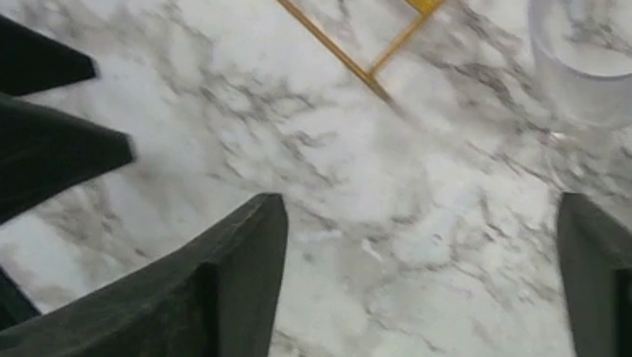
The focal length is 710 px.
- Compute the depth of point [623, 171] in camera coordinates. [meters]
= 0.396
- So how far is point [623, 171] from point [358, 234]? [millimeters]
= 167
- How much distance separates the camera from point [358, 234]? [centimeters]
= 45.0
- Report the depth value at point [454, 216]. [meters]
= 0.429
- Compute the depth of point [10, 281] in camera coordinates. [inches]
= 21.1
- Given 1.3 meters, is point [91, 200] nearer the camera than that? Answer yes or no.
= yes
